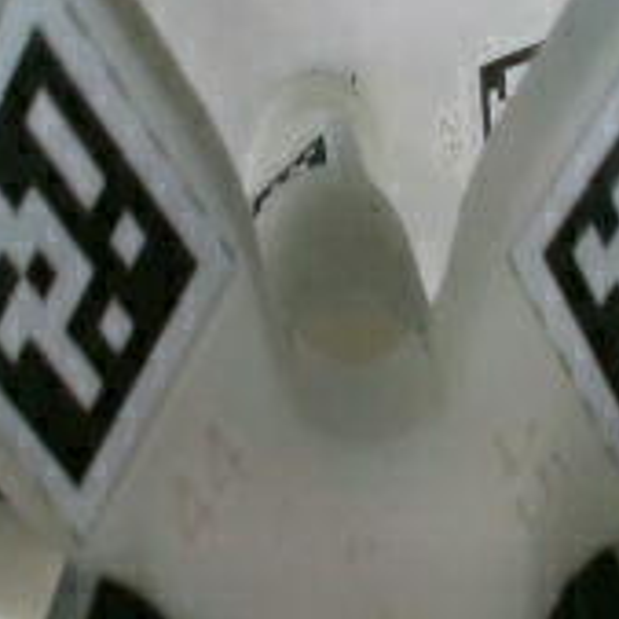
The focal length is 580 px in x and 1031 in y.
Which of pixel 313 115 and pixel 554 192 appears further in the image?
pixel 313 115

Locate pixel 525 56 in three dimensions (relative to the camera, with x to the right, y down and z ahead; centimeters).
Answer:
(6.6, -4.4, 17.5)

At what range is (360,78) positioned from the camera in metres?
0.173

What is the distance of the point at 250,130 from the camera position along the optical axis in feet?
0.572

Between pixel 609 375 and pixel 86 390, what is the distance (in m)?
0.057

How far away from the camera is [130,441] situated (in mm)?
63

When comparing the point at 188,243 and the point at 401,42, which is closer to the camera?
the point at 188,243

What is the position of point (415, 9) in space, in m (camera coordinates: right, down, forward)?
(0.032, -0.050, 0.170)

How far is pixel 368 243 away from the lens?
0.333 feet

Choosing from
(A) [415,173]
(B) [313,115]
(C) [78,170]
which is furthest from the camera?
(A) [415,173]

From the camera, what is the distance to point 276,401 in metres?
0.063

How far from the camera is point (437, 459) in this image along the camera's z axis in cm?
6.6

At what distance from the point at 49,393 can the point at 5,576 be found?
0.488ft

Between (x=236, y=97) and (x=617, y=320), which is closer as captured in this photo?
(x=617, y=320)

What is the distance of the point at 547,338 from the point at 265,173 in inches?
4.27

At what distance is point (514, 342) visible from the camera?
0.063m

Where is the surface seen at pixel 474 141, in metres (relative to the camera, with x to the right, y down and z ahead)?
(0.052, -0.030, 0.181)

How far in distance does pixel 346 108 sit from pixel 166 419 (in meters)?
0.115

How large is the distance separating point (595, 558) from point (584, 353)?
17mm

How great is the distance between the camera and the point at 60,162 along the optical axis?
0.182 ft

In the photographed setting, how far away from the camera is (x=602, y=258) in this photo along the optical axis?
6.1 cm

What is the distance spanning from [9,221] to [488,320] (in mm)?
49

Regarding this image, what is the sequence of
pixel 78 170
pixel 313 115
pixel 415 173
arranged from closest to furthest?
pixel 78 170
pixel 313 115
pixel 415 173
